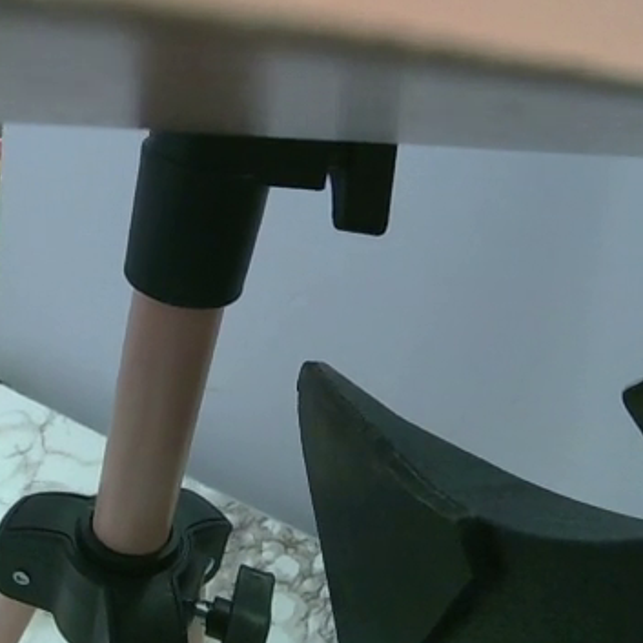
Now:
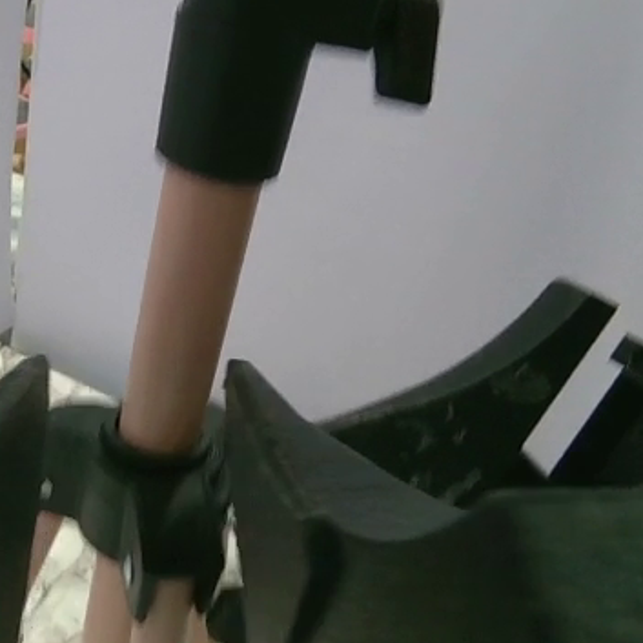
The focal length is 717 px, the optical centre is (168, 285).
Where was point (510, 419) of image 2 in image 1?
moved
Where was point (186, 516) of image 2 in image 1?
moved
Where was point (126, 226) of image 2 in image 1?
[101, 254]
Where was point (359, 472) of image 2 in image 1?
on the gripper
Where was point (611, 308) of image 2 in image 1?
moved
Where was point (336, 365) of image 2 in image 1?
hidden
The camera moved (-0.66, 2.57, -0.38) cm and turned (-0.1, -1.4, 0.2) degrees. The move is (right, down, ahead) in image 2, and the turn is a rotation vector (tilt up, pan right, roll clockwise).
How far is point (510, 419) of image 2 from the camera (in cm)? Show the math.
Same point in image 1: it moved, so can't triangulate
Depth ≈ 19.8 cm
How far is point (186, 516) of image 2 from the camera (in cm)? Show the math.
Same point in image 1: it moved, so can't triangulate
Depth ≈ 15.7 cm
